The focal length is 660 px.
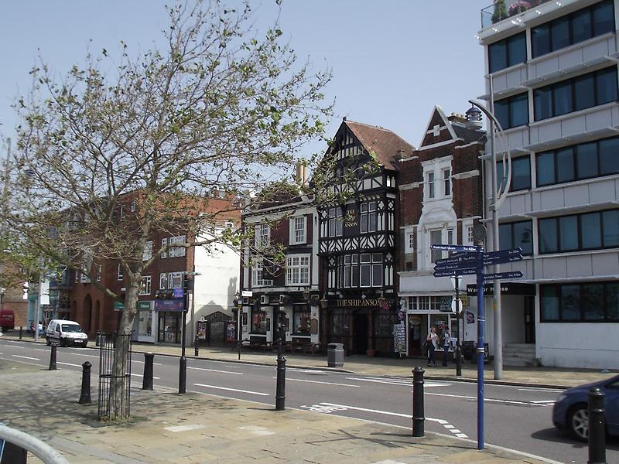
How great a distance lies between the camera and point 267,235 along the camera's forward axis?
4434 centimetres

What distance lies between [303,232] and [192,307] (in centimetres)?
1113

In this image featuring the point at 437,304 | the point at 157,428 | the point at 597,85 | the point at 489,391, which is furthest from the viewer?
the point at 437,304

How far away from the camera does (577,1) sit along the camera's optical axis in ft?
92.3

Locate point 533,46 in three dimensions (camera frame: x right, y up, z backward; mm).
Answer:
(10296, 8553, -30359)

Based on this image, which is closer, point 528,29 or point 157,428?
point 157,428

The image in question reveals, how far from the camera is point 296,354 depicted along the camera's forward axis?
39.7 m

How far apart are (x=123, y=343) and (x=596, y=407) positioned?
8.41m

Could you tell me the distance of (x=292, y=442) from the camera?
10.4 m

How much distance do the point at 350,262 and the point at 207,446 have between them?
2857 centimetres

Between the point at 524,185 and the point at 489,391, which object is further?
the point at 524,185

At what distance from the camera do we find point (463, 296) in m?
31.4

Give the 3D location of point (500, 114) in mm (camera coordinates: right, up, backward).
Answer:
(9132, 5613, -31625)

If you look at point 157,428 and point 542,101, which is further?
point 542,101

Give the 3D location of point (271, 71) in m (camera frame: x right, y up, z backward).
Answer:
(-0.74, 3.15, -12.97)

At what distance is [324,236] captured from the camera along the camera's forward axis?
40.2 metres

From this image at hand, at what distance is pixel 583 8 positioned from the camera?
28422mm

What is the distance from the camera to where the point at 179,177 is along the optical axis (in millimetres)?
12617

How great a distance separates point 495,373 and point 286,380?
7.27m

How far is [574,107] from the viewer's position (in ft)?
93.7

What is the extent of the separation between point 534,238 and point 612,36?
355 inches

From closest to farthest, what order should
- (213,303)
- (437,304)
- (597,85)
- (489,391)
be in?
1. (489,391)
2. (597,85)
3. (437,304)
4. (213,303)

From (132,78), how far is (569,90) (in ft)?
72.4
